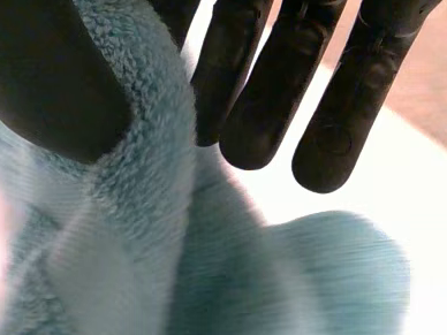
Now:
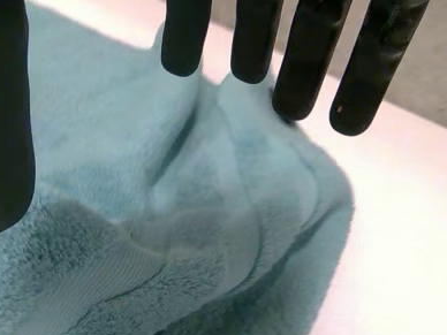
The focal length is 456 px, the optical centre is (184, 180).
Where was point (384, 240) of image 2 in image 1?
out of view
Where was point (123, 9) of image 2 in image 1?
[388, 139]
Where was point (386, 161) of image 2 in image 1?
out of view
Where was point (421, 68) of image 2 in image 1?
out of view
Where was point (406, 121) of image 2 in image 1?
out of view
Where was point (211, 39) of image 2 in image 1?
out of view
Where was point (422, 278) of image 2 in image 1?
out of view
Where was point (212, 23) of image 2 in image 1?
out of view
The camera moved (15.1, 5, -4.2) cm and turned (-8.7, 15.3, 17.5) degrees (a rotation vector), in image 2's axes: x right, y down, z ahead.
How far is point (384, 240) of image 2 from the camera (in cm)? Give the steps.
Same point in image 1: out of view, so can't triangulate
Estimated depth ~ 43.5 cm
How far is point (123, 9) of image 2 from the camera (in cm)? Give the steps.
Same point in image 1: (388, 139)
Lens distortion: small
With the camera's turn undone = (388, 139) rotated by (8.7, -15.3, -17.5) degrees = (230, 34)
Disparity in x = 230 - 123 = 107 px
Pixels from centre = 230 - 184 = 46 px
Depth = (focal length * move right - pixels from centre * move ahead) / disparity = (456 * 15.1 - 46 * (-4.2)) / 107 = (6885.6 - (-193.2)) / 107 = 7078.8 / 107 = 66.2 cm
